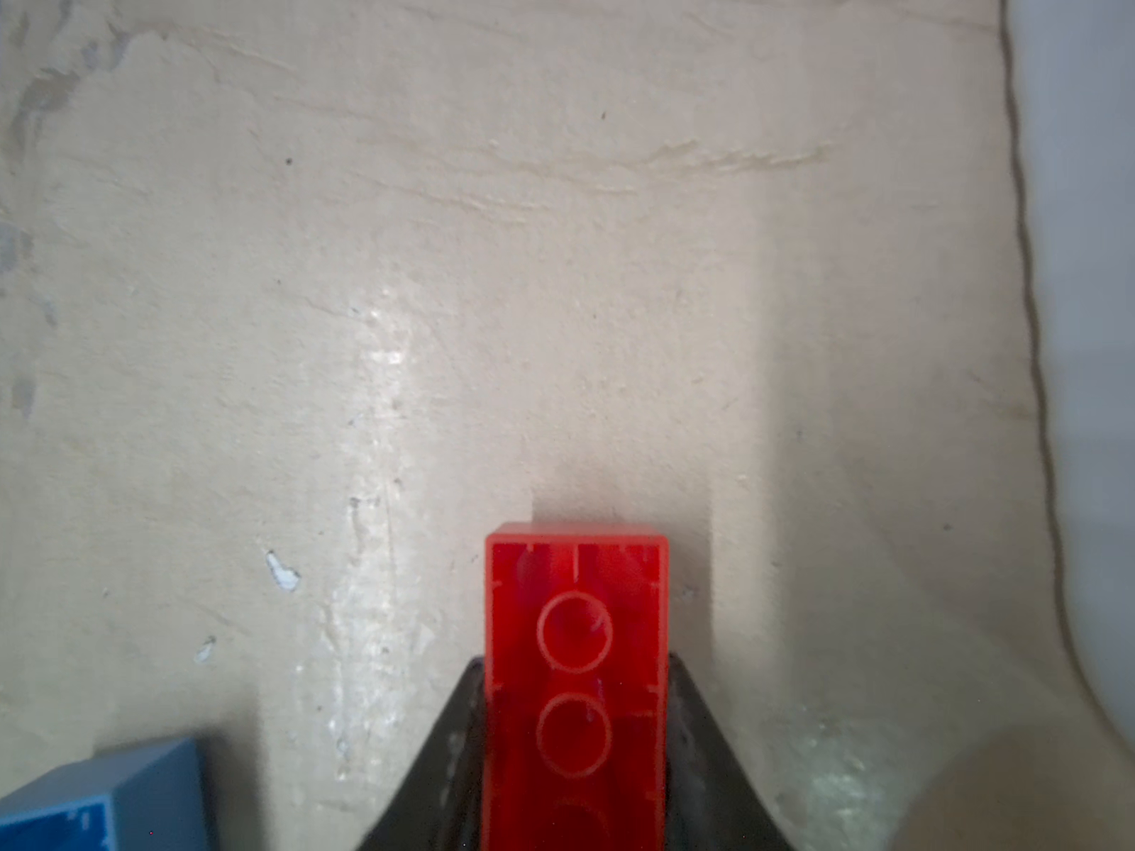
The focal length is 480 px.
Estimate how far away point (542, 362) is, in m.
0.114
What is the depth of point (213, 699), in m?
0.110
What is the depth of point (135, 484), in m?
0.115
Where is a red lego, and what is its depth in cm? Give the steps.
Position in the image: (577, 580)
Opposite edges: (484, 686), (666, 689)
Span in pixels = sqrt((666 - 484)^2 + (689 - 686)^2) = 182 px
True span ≈ 3.1 cm
Distance from the camera = focal length * true span / span in pixels = 480 * 3.1 / 182 = 8.2 cm
